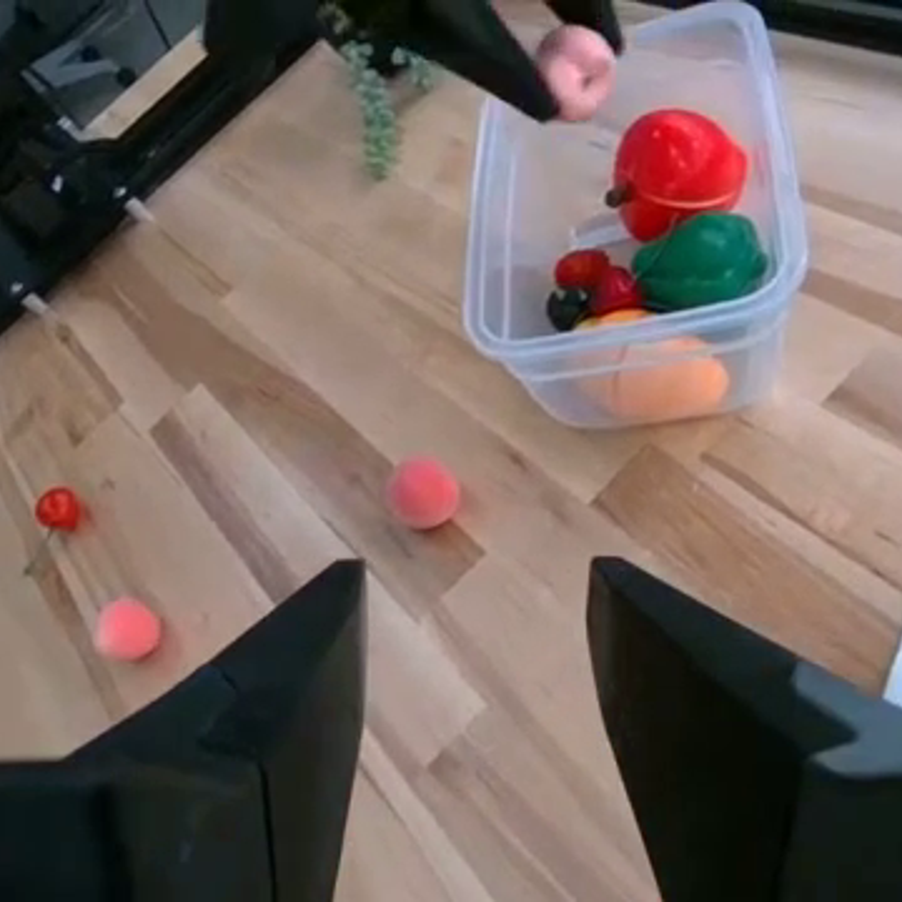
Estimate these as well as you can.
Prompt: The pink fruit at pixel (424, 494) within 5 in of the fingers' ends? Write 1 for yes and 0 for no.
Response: 0

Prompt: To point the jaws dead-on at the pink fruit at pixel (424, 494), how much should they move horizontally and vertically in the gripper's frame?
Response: left 0.2 in / down 3.5 in

